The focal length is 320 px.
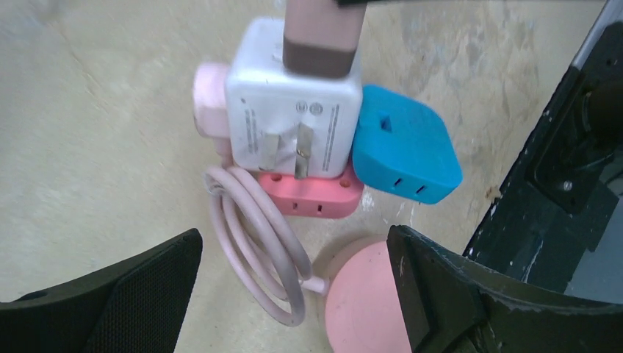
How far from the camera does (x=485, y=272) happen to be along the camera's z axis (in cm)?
9.5

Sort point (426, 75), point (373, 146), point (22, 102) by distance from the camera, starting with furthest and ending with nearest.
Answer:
point (426, 75)
point (22, 102)
point (373, 146)

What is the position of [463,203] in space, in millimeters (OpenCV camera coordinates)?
(131, 21, 280)

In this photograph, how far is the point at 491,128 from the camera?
28.9 cm

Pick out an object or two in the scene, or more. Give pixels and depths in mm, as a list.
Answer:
- socket (294,110): 127 mm
- round pink disc (360,301): 225 mm
- pale pink plug (209,99): 135 mm

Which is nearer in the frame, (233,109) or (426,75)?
(233,109)

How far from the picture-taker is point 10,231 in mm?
190

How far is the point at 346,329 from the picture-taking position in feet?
0.733

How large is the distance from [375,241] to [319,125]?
0.407 ft

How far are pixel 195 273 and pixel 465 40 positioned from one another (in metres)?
0.289

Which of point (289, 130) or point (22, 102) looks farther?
point (22, 102)

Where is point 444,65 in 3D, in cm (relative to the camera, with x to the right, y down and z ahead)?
(11.2, -9.9, 27.6)

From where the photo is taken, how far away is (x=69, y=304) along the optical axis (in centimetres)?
6.7

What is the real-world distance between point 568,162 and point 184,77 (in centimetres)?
34.9

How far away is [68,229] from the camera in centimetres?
19.8

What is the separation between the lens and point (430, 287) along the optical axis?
110 mm

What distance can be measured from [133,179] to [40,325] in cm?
16.6

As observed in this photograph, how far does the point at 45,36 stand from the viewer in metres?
0.195
